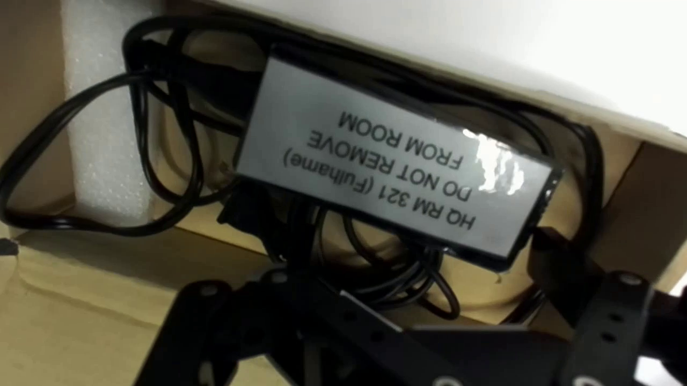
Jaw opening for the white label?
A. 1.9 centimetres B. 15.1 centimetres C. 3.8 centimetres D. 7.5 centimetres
C
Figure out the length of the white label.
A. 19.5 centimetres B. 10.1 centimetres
B
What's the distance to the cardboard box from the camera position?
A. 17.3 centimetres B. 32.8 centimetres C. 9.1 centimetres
A
